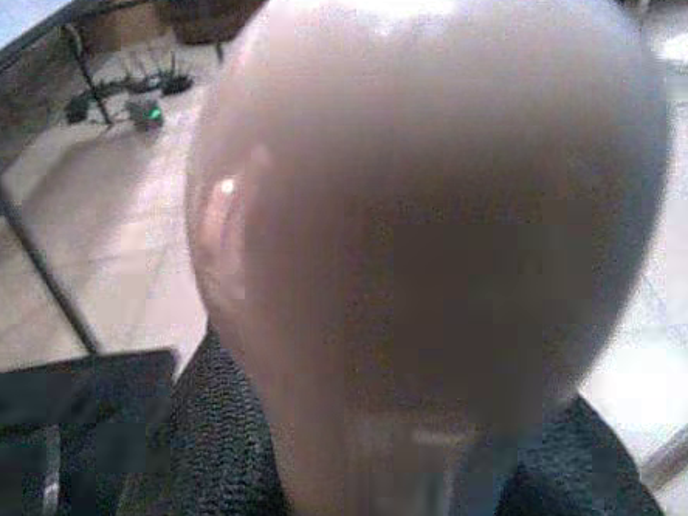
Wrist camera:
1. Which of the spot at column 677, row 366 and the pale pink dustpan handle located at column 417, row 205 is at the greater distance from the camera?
the spot at column 677, row 366
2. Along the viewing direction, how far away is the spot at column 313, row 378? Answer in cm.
6.1 cm
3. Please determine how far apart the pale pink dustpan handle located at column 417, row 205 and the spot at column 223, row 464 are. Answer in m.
0.031 m
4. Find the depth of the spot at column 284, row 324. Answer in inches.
2.4 in
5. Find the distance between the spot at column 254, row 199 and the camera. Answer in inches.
2.3 in
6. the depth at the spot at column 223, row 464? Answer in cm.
6.0 cm
